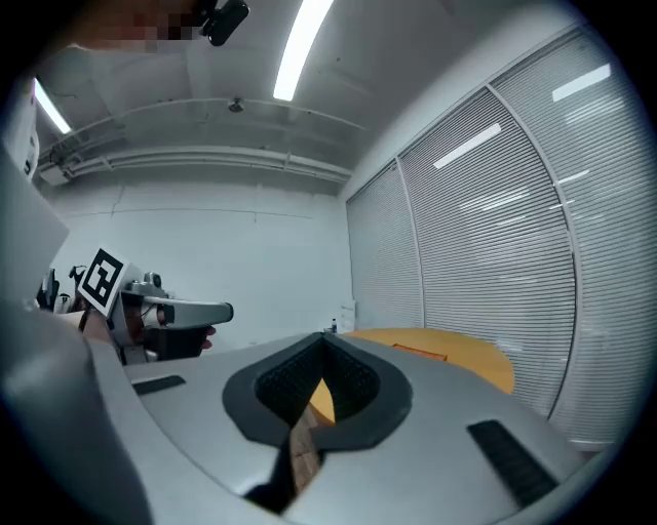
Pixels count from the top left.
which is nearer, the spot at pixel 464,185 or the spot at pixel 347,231 The spot at pixel 464,185.
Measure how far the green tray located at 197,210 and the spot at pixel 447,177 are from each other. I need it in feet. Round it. I don't see any green tray in this image.
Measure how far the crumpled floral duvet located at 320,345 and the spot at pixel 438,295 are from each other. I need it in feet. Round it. I can't answer that: there isn't a crumpled floral duvet in the photo.
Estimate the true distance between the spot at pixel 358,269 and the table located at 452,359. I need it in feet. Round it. Roughly 5 feet.
